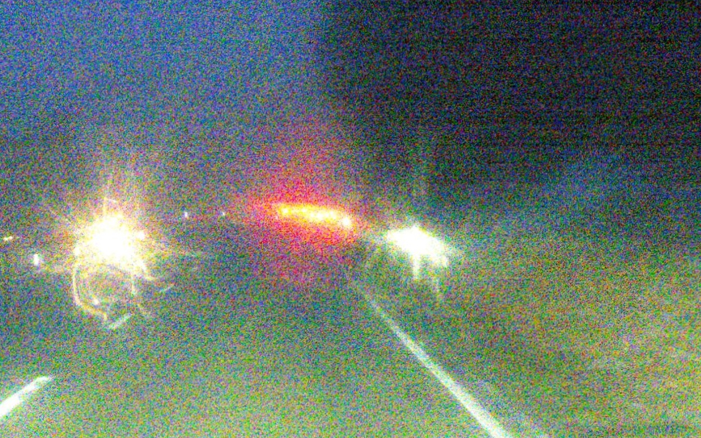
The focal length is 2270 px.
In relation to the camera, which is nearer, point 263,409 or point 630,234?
point 263,409

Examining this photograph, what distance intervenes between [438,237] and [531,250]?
12.4 ft

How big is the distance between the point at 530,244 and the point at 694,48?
3978 mm

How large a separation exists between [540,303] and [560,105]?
870 inches

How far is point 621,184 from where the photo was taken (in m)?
35.7

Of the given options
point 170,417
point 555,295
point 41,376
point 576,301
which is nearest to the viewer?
point 170,417

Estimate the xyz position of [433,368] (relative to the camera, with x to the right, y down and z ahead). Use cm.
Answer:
(75, 134, 2057)

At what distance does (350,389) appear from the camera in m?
18.9

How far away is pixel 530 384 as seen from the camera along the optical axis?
17.5 meters

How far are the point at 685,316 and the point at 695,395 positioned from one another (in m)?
4.06

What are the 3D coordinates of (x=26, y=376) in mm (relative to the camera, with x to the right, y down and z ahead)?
(-2858, 1384, 19909)

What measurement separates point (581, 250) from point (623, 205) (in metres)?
2.28

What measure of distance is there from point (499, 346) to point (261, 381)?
4.12 metres

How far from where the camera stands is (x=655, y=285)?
2213 centimetres

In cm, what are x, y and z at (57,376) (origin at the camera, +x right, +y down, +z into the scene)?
(-255, 136, 1967)

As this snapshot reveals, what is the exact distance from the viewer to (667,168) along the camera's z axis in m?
33.2

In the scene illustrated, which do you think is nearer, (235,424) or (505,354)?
(235,424)

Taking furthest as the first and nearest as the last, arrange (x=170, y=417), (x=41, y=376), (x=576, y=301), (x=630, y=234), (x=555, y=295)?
(x=630, y=234) > (x=555, y=295) > (x=576, y=301) > (x=41, y=376) > (x=170, y=417)

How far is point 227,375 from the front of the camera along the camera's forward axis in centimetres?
2004

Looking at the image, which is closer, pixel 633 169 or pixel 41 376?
pixel 41 376

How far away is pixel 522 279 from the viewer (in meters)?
32.2

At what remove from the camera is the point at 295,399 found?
17547mm

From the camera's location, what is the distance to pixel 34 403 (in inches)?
688
